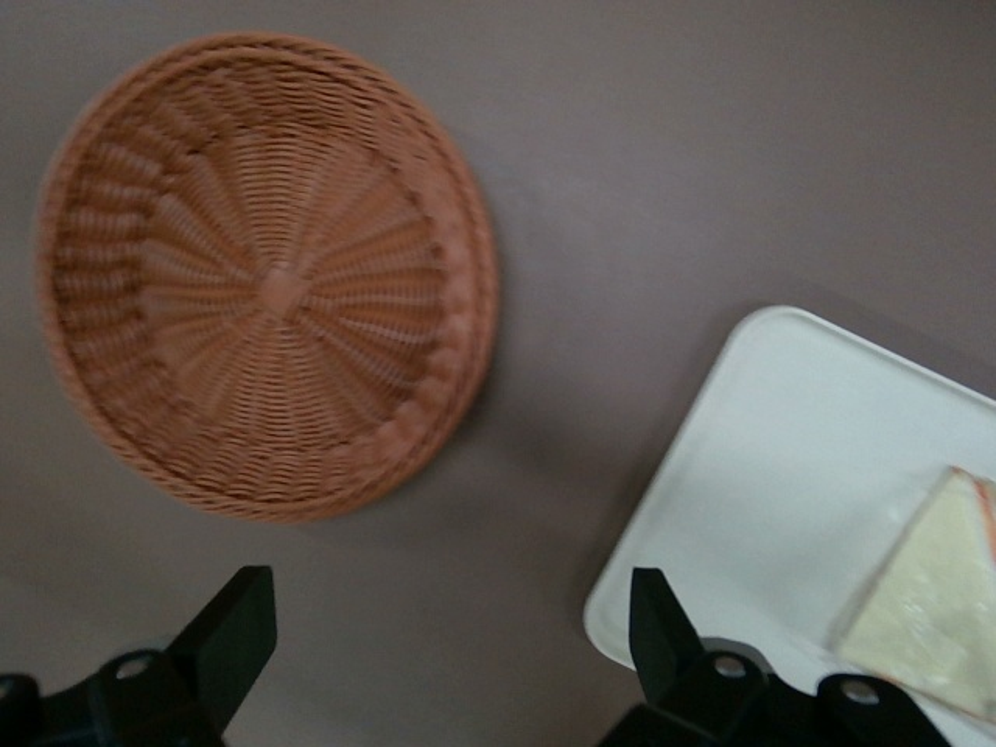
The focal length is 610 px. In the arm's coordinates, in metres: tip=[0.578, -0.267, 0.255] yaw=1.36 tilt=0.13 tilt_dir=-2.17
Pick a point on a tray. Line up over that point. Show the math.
Tray: pixel (778, 467)
Where the gripper would land: (528, 416)
Offset right in the image: about 0.164 m
Offset up in the image: about -0.032 m
Image right, in the arm's axes = (cos(yaw), sin(yaw)) = (cos(1.36), sin(1.36)) = (0.209, 0.978)
Image up, in the arm's axes = (-sin(yaw), cos(yaw)) = (-0.978, 0.209)
Move = offset right * image right + offset up * image up = 0.164 * (0.209, 0.978) + (-0.032) * (-0.978, 0.209) = (0.066, 0.154) m
New position = tip + move = (0.578, -0.267) + (0.066, 0.154) = (0.644, -0.113) m
Length of the move = sqrt(0.066^2 + 0.154^2) = 0.168 m
Already lined up (within 0.02 m)? 0.168 >= 0.02, so no
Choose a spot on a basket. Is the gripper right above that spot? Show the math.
Basket: pixel (265, 296)
Where the gripper would land: (528, 416)
Offset right in the image: about -0.178 m
Offset up in the image: about 0.083 m
Image right, in the arm's axes = (cos(yaw), sin(yaw)) = (cos(1.36), sin(1.36)) = (0.209, 0.978)
Image up, in the arm's axes = (-sin(yaw), cos(yaw)) = (-0.978, 0.209)
Move = offset right * image right + offset up * image up = -0.178 * (0.209, 0.978) + 0.083 * (-0.978, 0.209) = (-0.118, -0.157) m
New position = tip + move = (0.578, -0.267) + (-0.118, -0.157) = (0.460, -0.424) m
Length of the move = sqrt((-0.118)^2 + (-0.157)^2) = 0.196 m
Lined up (within 0.02 m)? 0.196 >= 0.02, so no
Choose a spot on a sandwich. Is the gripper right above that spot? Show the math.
Sandwich: pixel (926, 599)
Where the gripper would land: (528, 416)
Offset right in the image: about 0.261 m
Offset up in the image: about -0.120 m
Image right, in the arm's axes = (cos(yaw), sin(yaw)) = (cos(1.36), sin(1.36)) = (0.209, 0.978)
Image up, in the arm's axes = (-sin(yaw), cos(yaw)) = (-0.978, 0.209)
Move = offset right * image right + offset up * image up = 0.261 * (0.209, 0.978) + (-0.120) * (-0.978, 0.209) = (0.172, 0.230) m
New position = tip + move = (0.578, -0.267) + (0.172, 0.230) = (0.750, -0.037) m
Length of the move = sqrt(0.172^2 + 0.230^2) = 0.287 m
Lined up (within 0.02 m)? 0.287 >= 0.02, so no
